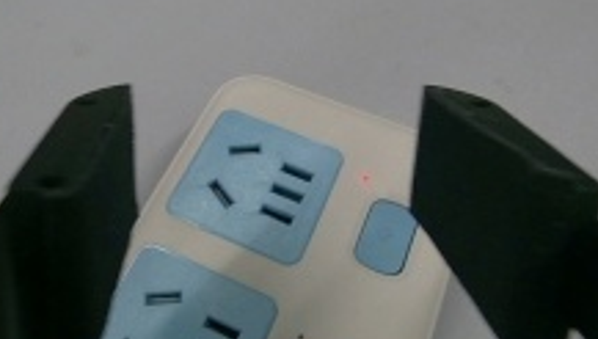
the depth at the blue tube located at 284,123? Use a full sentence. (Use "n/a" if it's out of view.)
n/a
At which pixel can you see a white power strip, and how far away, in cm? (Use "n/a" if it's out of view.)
265,279, 13.7 cm
